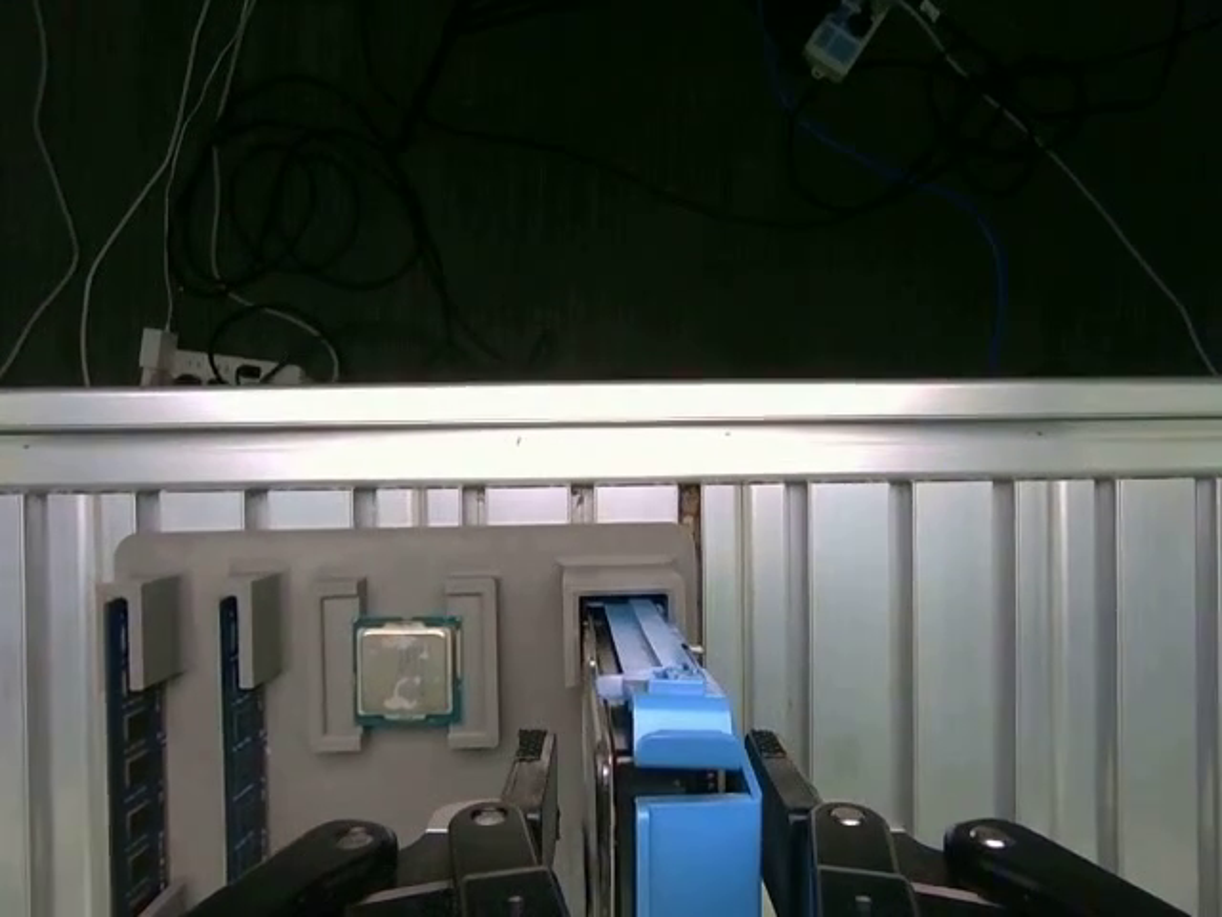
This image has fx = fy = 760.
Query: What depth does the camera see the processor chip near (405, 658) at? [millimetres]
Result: 255 millimetres
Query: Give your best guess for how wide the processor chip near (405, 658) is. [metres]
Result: 0.034 metres
